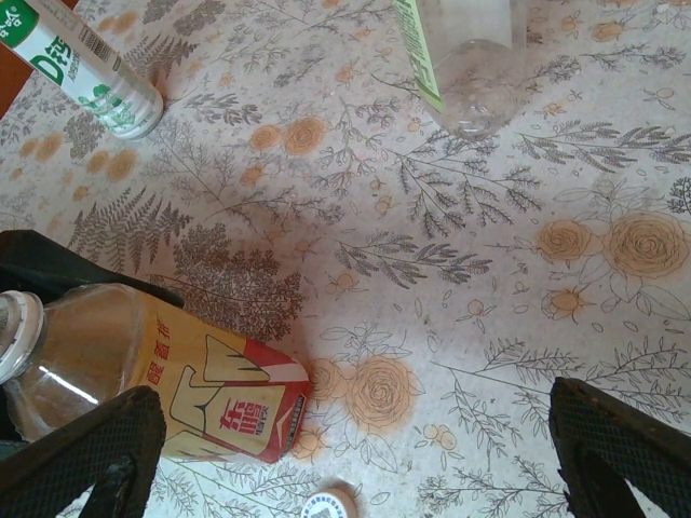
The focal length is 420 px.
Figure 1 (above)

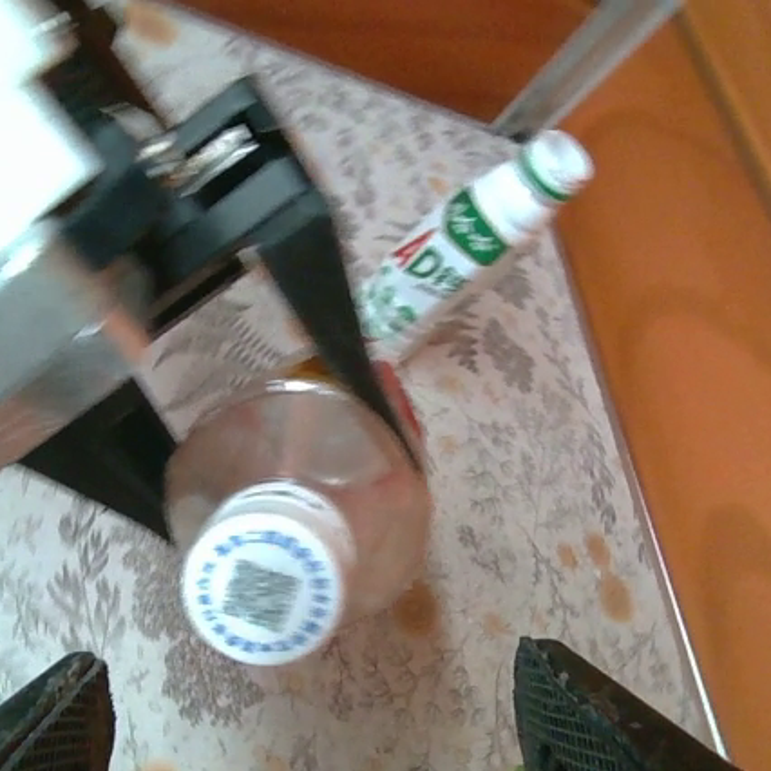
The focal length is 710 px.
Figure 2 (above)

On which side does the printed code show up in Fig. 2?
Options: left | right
left
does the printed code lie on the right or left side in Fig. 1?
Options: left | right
left
